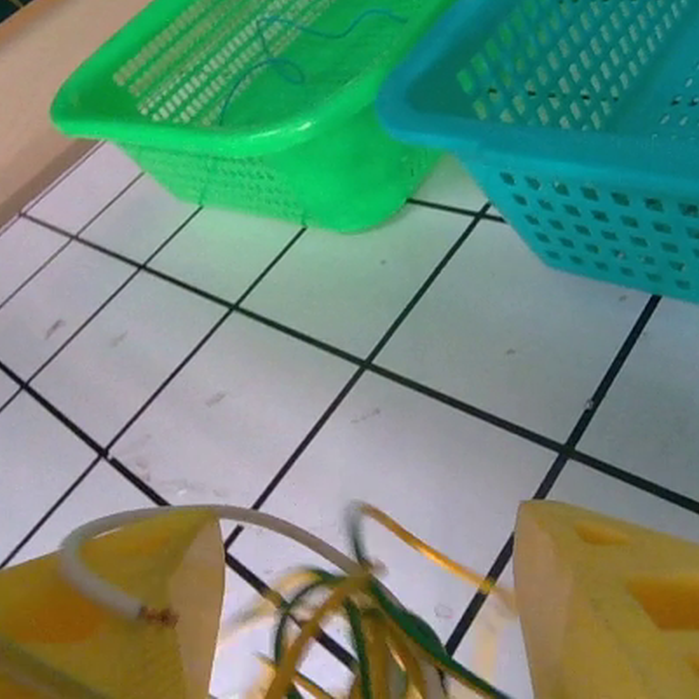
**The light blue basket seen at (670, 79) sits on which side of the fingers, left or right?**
Right, judging by the image.

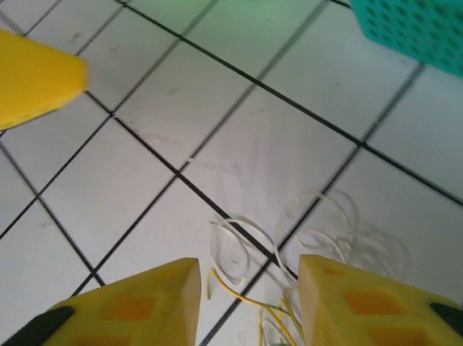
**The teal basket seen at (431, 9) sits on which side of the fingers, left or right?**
Right, judging by the image.

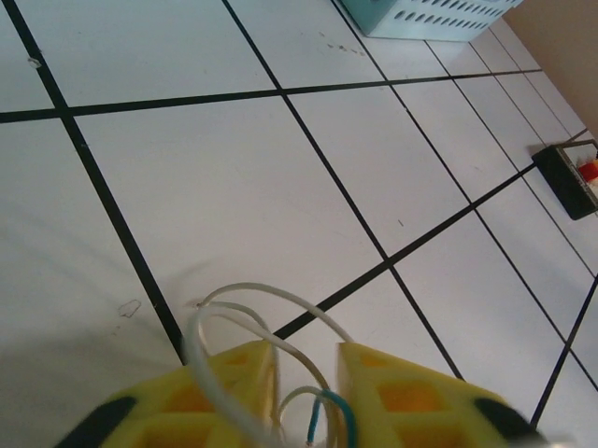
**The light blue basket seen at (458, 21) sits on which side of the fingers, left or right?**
Right, judging by the image.

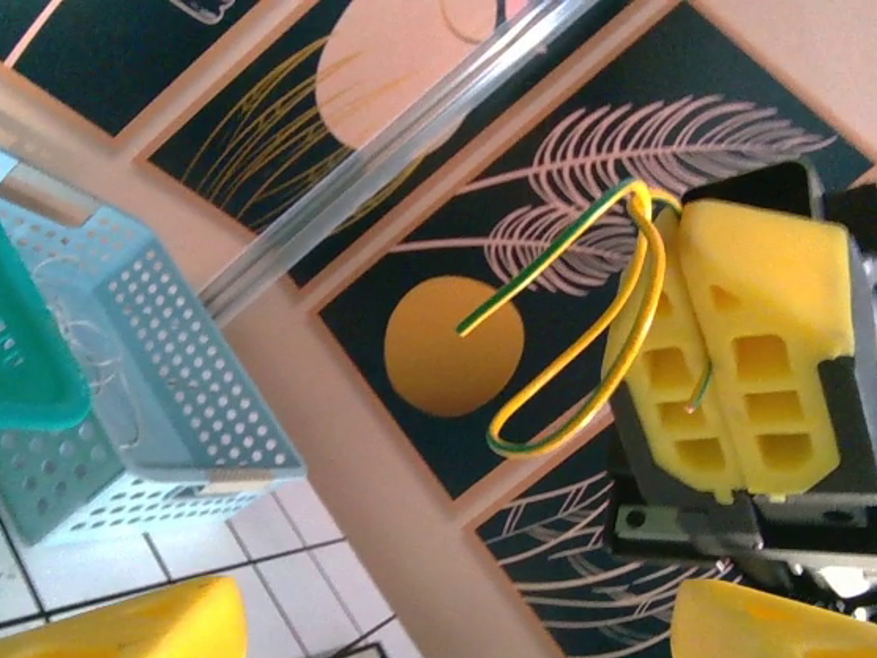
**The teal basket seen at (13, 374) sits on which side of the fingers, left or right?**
Left, judging by the image.

